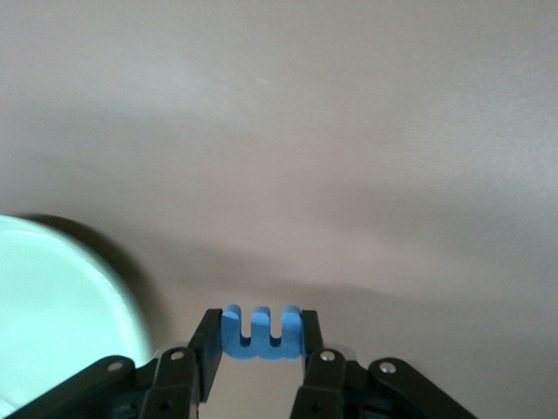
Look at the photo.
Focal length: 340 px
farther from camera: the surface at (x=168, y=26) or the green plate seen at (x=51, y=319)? green plate seen at (x=51, y=319)
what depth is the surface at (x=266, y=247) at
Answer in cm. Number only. 21.6
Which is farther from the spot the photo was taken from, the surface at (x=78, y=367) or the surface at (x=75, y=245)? surface at (x=78, y=367)
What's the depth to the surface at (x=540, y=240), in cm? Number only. 19.4
